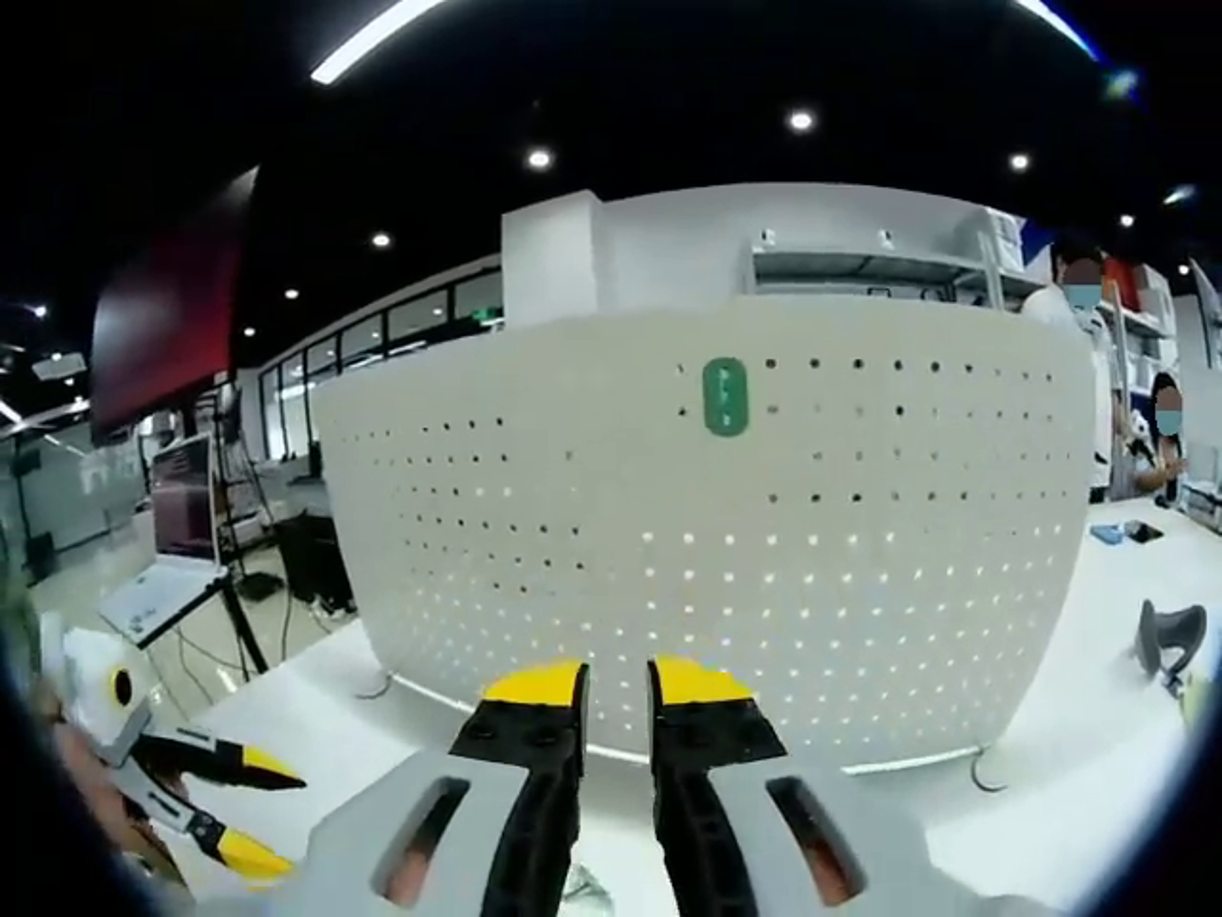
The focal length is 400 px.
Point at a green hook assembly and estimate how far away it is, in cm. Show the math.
Location: (724, 396)
Edges: (723, 357), (728, 435)
Apparent size = √((728 - 723)² + (435 - 357)²) = 78 px
Physical size ≈ 4.5 cm
Depth = focal length · physical size / apparent size = 400 · 4.5 / 78 = 23.1 cm
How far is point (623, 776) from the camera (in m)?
0.285
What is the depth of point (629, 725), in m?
0.297
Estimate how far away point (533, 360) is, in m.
0.255
